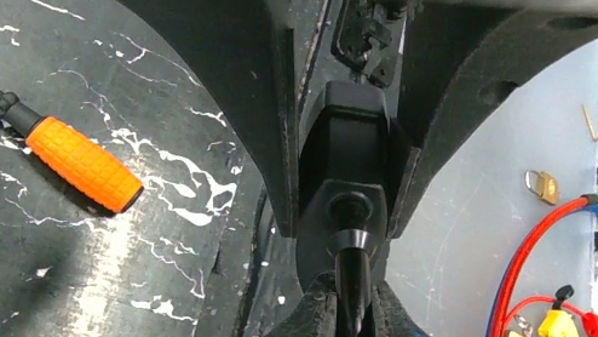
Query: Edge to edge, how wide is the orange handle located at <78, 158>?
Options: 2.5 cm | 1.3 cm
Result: 2.5 cm
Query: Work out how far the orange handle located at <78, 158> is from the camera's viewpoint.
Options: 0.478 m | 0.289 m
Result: 0.289 m
